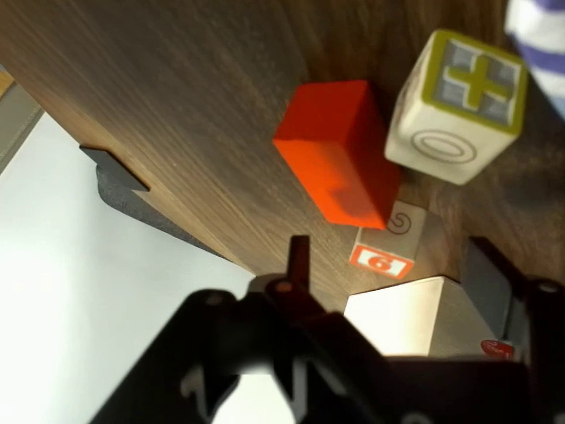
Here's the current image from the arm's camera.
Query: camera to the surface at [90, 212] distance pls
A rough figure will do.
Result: Looks like 149 centimetres.
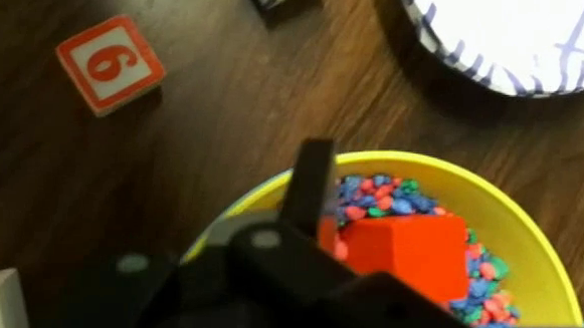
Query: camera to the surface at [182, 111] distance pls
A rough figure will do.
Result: Looks like 33 centimetres.
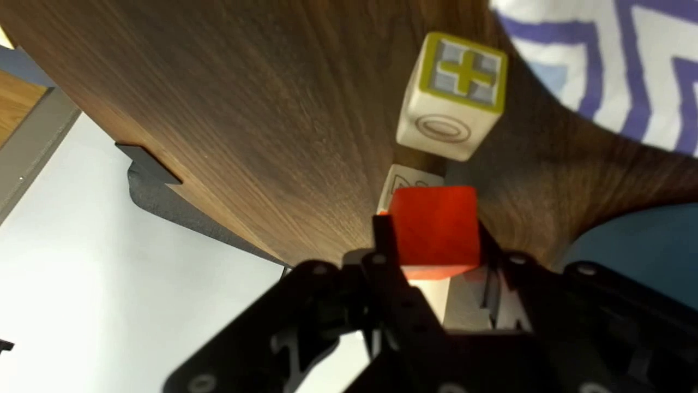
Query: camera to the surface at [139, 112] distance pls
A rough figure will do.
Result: Looks like 25 centimetres.
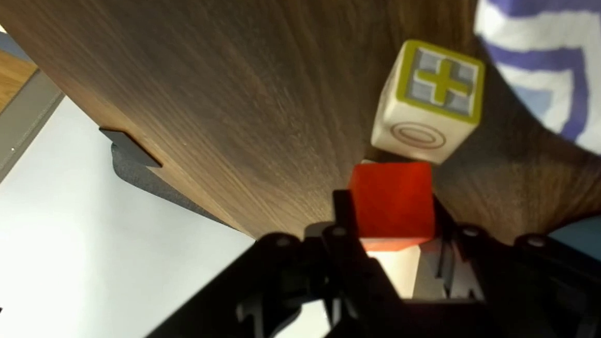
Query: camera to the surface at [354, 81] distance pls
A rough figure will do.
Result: Looks like 17 centimetres.
